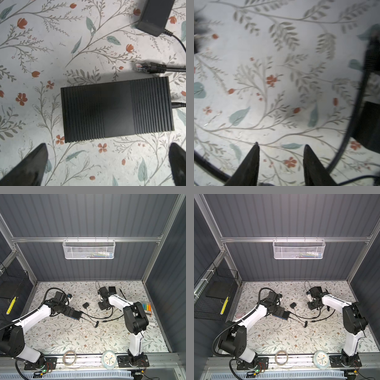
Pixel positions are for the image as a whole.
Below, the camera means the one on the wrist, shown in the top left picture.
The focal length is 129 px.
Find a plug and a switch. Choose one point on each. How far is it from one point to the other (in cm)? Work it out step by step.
Plug: at (141, 67), depth ~ 18.2 cm
Switch: at (116, 109), depth ~ 16.7 cm
Offset in the image plane ~ 6.3 cm
Depth offset = 18.2 - 16.7 = 1.5 cm
Total distance = sqrt(offset in the image plane**2 + depth offset**2) = sqrt(6.3**2 + 1.5**2) = 6.5 cm
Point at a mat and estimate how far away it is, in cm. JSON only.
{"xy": [4, 81], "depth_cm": 19.0}
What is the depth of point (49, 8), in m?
0.195
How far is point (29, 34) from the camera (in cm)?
19.3
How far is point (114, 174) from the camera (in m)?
0.187
